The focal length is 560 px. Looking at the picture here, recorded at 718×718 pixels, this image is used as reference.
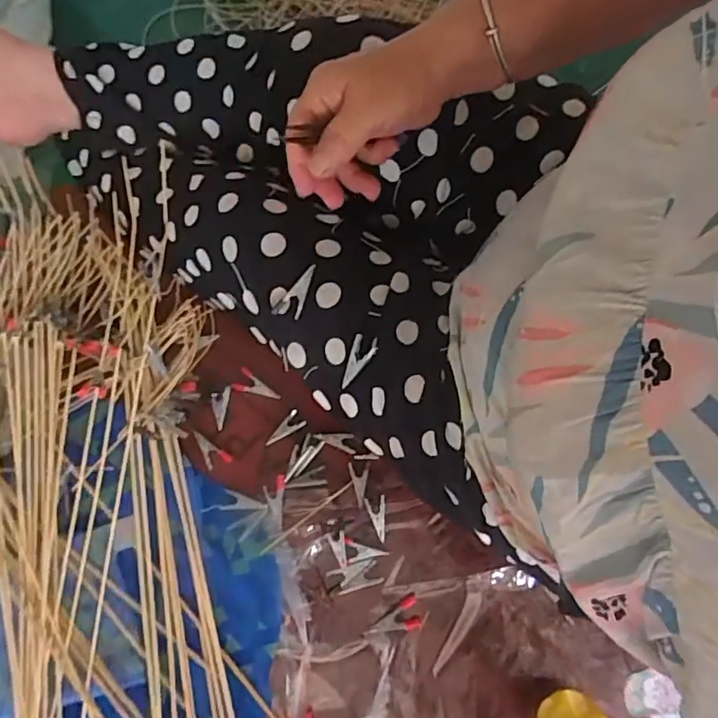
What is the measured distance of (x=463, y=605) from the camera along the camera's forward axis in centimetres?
49.9

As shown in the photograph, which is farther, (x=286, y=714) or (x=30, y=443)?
(x=30, y=443)

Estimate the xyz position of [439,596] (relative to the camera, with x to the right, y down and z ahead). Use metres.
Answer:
(0.072, 0.213, 0.501)

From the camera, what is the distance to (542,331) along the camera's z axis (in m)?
0.25

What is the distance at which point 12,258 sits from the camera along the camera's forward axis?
0.50 m

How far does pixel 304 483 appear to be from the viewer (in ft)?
1.74

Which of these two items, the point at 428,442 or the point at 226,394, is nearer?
the point at 428,442

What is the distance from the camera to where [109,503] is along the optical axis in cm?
52.7

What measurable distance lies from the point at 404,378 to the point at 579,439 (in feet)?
0.63

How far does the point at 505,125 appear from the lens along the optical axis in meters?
0.43

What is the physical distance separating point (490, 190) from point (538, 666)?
414mm

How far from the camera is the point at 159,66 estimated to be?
19.99 inches

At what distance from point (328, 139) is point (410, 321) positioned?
0.456ft

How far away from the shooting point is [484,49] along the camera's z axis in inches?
12.83

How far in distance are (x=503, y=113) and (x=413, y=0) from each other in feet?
4.03

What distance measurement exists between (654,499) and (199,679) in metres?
0.44

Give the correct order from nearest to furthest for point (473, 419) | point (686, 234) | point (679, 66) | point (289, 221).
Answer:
point (686, 234)
point (679, 66)
point (473, 419)
point (289, 221)

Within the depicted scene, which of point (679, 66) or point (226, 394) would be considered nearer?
point (679, 66)

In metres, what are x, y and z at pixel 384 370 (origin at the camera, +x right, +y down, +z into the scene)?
(0.018, 0.008, 0.405)

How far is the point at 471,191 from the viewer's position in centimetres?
44.5

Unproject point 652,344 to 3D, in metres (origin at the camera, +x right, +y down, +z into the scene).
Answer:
(0.111, -0.006, 0.212)

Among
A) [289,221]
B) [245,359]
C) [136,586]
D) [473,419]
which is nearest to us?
[473,419]

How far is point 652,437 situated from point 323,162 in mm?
244
